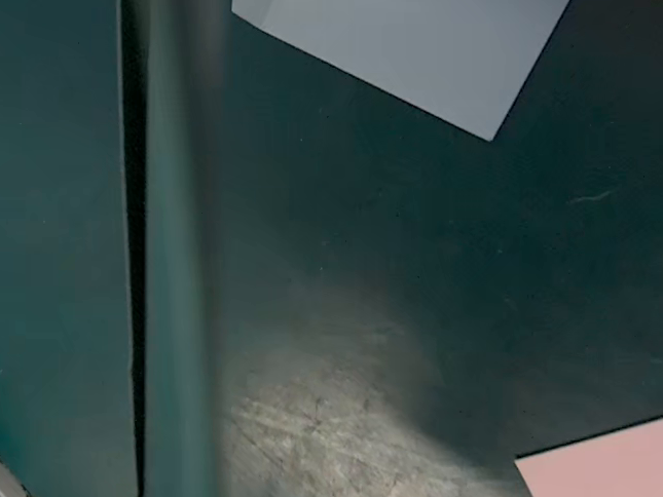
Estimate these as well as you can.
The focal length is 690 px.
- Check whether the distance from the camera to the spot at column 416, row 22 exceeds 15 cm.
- yes
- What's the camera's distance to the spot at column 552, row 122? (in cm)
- About 28.1 cm.
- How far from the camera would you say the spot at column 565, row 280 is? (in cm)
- Maybe 28.1 cm.
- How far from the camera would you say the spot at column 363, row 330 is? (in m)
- Depth: 0.307 m.
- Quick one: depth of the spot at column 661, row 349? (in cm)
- Roughly 27.2 cm from the viewpoint.
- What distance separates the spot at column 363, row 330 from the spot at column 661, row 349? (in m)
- Roughly 0.098 m in a straight line.
